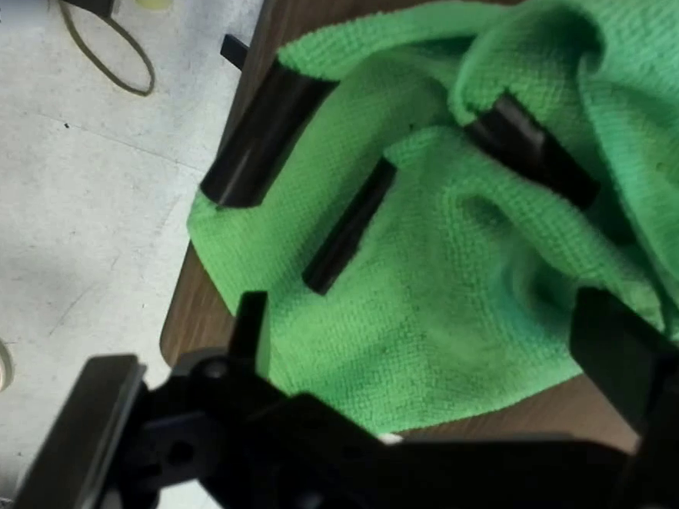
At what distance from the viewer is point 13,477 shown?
1.294 m

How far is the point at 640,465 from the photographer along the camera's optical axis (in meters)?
0.080

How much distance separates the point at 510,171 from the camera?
0.141 m

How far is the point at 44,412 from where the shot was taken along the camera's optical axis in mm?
1195

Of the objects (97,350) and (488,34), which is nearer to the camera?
(488,34)

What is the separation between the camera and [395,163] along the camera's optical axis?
15.6 cm

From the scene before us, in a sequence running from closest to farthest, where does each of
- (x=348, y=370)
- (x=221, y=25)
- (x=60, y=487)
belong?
(x=60, y=487)
(x=348, y=370)
(x=221, y=25)

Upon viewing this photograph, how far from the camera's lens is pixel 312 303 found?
0.614 feet

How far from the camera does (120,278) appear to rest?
1032 millimetres

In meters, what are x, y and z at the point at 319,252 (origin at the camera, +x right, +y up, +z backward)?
(-0.006, 0.001, -0.174)

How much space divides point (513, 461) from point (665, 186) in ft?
0.312

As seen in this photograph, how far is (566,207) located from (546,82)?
0.100 feet

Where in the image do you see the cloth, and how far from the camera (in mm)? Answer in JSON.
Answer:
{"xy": [444, 257], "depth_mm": 158}

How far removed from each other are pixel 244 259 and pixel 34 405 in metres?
1.211

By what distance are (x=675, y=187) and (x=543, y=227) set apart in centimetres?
4.2

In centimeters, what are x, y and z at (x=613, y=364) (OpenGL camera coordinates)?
(6.8, -2.7, -14.2)

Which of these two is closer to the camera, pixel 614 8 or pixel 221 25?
pixel 614 8

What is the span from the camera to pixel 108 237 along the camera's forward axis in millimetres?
989
